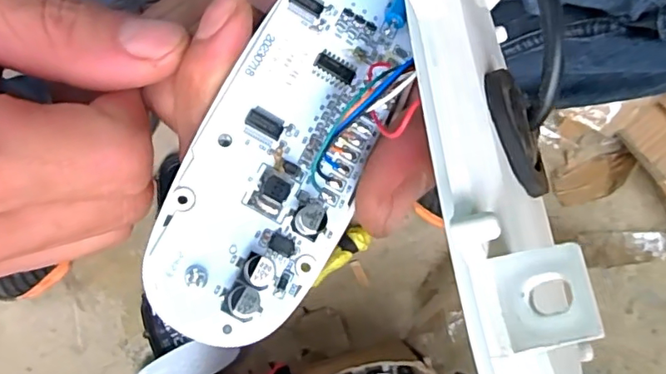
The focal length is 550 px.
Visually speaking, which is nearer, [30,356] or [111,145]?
[111,145]

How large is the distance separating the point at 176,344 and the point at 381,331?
0.222m

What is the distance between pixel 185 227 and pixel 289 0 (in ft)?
0.207

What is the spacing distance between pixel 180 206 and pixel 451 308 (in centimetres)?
50.0

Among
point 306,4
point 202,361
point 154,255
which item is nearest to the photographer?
point 154,255

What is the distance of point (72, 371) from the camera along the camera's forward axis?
58.2cm

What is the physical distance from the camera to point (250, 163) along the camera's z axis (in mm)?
125

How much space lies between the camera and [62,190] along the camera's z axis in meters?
0.122

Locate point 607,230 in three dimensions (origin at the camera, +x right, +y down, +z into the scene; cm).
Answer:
(29.8, 4.7, 63.2)

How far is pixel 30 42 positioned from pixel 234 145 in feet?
0.185

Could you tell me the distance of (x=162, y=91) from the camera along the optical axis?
14.2 cm

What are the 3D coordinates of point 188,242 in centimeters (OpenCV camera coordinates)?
(-3.1, 1.2, 11.6)

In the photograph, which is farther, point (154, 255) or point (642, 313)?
point (642, 313)

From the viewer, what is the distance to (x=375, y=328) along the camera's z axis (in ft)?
2.019

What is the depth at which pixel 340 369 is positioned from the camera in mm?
522

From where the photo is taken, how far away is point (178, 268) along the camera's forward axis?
114 millimetres

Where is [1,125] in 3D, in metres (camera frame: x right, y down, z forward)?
(-0.071, -0.013, 0.112)

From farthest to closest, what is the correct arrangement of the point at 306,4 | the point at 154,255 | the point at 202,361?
the point at 202,361 > the point at 306,4 > the point at 154,255

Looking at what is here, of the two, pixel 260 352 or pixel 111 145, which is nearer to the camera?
pixel 111 145

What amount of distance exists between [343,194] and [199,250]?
0.118 feet

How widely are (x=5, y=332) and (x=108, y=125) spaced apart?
1.900 ft

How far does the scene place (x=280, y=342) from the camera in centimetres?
59.9

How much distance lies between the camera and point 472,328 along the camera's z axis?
100 mm
